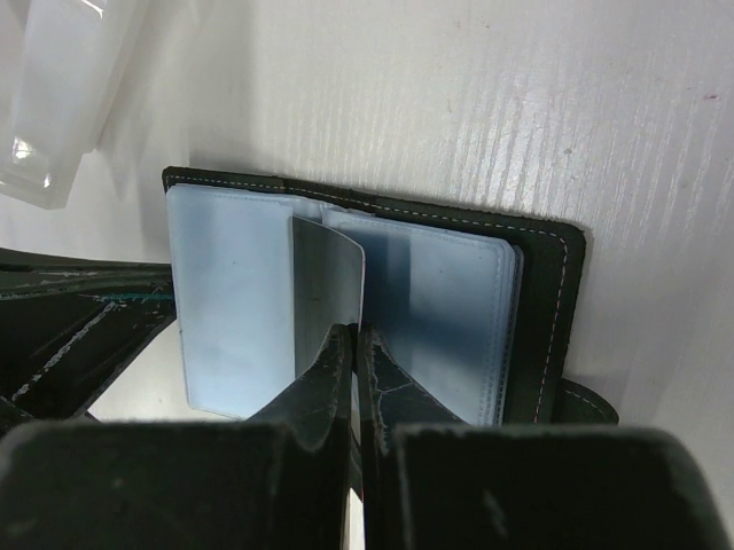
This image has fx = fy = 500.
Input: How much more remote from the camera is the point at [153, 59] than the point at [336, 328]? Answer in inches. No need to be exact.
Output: It's 3 in farther away.
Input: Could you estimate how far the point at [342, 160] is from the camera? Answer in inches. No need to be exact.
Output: 6 in.
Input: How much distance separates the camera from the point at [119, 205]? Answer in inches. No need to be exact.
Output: It's roughly 10 in from the lens.
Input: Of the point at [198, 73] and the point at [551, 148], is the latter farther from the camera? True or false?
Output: false
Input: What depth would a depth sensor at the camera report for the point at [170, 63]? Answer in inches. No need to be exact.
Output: Depth: 8 in.
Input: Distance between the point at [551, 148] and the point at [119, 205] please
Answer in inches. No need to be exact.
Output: About 9 in.
